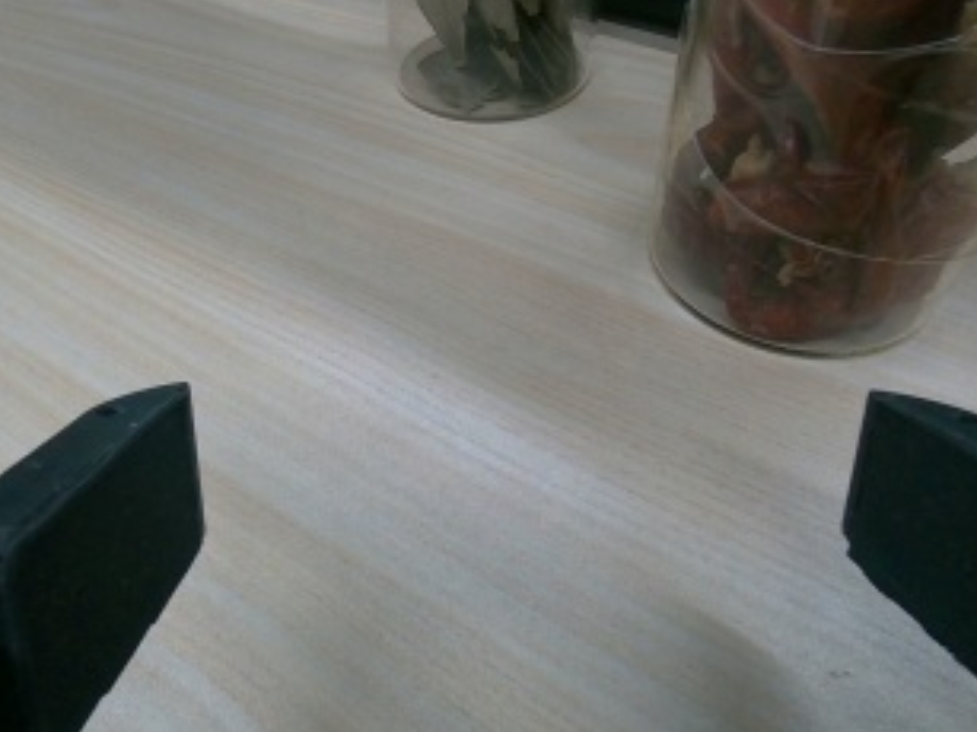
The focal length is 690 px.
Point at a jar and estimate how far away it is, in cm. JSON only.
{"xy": [488, 36], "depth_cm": 19.2}
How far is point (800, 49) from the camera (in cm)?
10.7
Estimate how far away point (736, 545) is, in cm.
12.2
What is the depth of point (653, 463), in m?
0.133
